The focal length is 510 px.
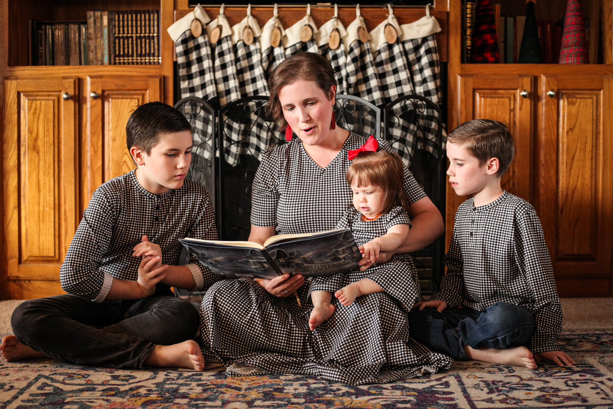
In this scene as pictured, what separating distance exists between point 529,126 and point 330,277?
4.10 ft

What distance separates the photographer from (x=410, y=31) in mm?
2104

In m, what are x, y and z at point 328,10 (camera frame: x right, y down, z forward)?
(0.09, -0.80, 2.12)

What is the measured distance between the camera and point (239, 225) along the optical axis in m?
2.26

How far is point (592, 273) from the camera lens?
2186mm

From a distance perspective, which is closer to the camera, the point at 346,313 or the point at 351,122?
the point at 346,313

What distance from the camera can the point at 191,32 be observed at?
2090 millimetres

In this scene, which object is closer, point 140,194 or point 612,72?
point 140,194

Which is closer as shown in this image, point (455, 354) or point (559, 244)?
point (455, 354)

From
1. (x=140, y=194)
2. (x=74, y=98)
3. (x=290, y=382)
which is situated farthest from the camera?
(x=74, y=98)

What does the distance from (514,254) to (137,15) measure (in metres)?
1.83

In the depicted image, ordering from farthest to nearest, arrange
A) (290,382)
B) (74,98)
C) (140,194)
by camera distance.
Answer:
(74,98) > (140,194) > (290,382)

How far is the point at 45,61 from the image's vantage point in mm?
2283

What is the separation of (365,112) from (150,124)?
1022mm

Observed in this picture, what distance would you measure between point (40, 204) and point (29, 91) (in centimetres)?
47

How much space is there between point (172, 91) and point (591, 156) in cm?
179

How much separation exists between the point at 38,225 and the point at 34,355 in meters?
0.96

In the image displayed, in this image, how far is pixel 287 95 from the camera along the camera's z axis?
1.49 m

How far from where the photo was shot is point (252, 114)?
2.14m

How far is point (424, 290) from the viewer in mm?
2244

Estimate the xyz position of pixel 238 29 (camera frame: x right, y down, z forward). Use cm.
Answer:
(-28, -72, 210)

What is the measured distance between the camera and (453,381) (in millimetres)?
1179

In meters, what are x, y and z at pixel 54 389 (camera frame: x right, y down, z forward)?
(-0.55, 0.40, 1.11)
